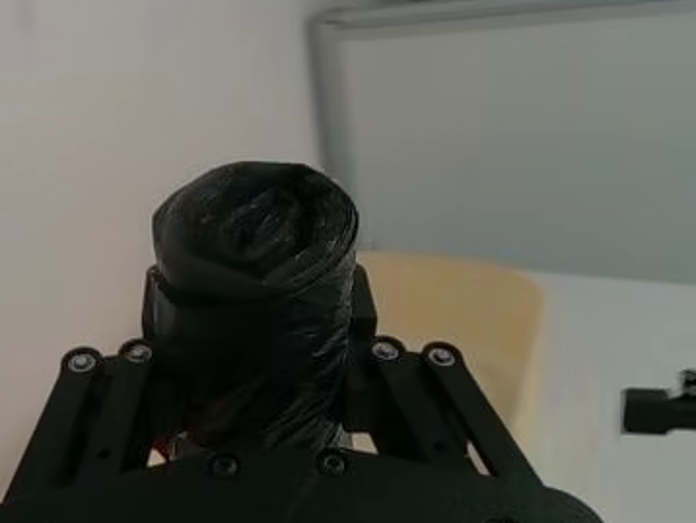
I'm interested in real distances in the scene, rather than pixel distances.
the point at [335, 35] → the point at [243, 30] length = 7.8 in.
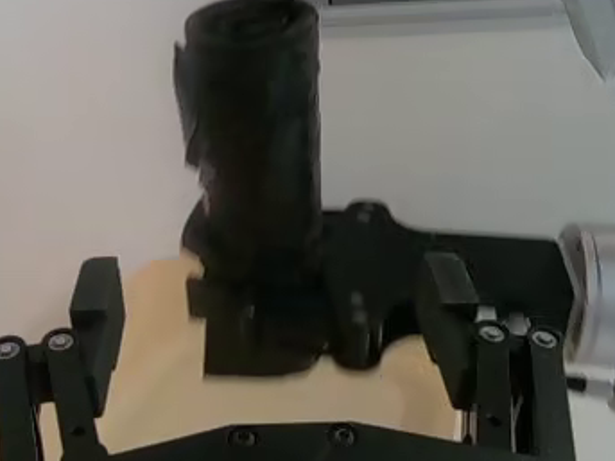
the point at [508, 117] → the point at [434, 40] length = 4.3 in.
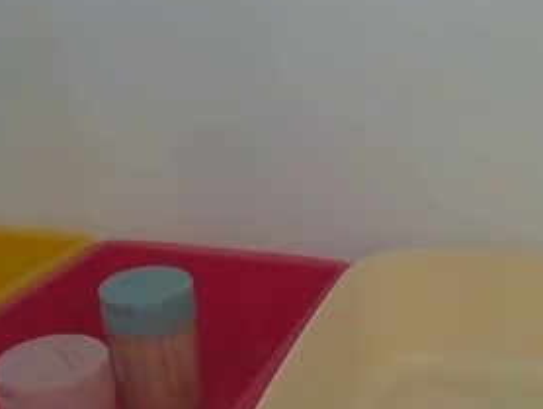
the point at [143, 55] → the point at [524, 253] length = 10.0 in.
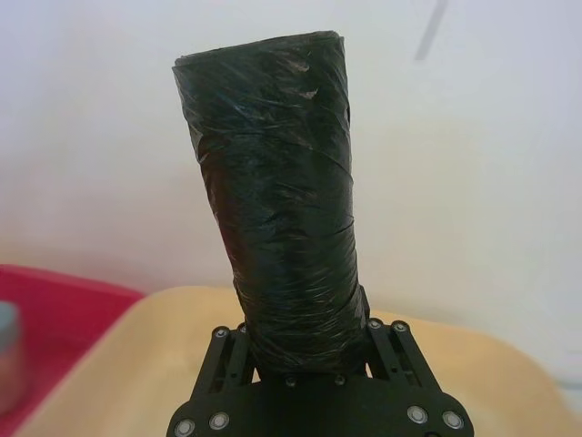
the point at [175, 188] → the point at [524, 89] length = 10.8 in.
